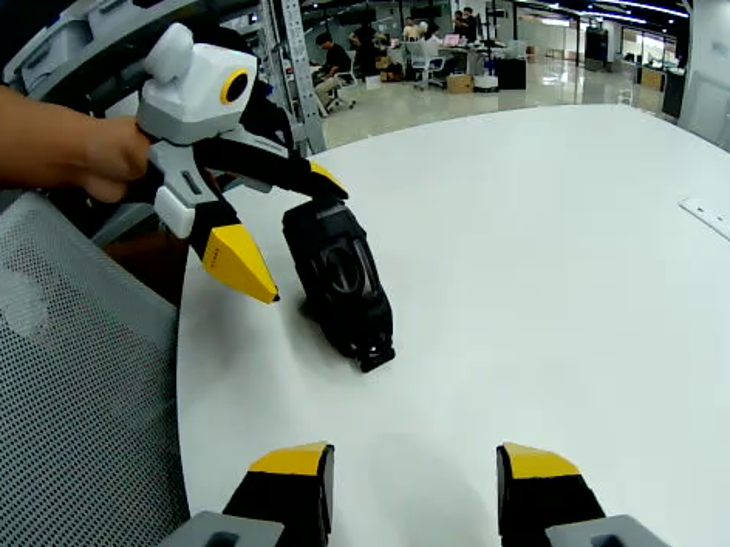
How far back from the lens is pixel (147, 431)? Round it. Reply in plain English.
The picture puts pixel (147, 431) at a depth of 19 centimeters.
How far does the camera sit from the tape measure @ (339, 277)? Round it. Reply in plain English.
The tape measure @ (339, 277) sits 19 centimeters from the camera.
In three-dimensional space, how far apart are the tape measure @ (339, 277) and pixel (251, 294)? Round it. Reply in plain English.
The distance of the tape measure @ (339, 277) from pixel (251, 294) is about 5 centimeters.
At what distance from the camera does pixel (251, 294) appear? Round it. Reply in plain English.
From where the picture was taken, pixel (251, 294) is about 17 centimeters away.
pixel (427, 540) further than 24 centimeters from cam
No
